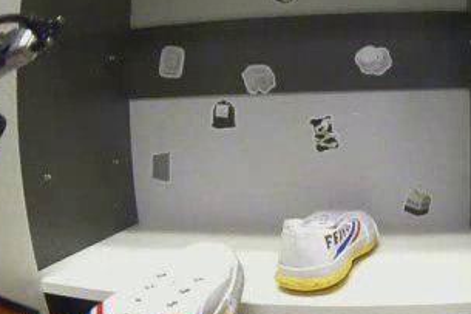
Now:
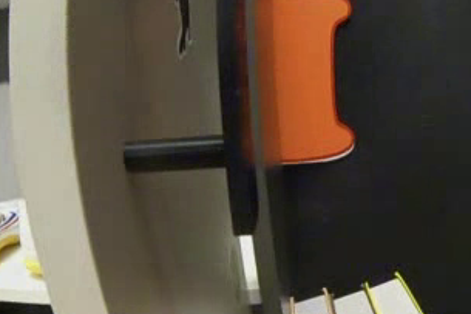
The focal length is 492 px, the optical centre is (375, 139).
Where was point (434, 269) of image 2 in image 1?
out of view
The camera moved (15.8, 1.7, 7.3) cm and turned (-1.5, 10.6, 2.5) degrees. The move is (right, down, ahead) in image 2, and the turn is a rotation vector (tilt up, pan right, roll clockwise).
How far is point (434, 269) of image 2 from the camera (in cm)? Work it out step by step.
Match in image 1: out of view, so can't triangulate
Depth ~ 89.0 cm
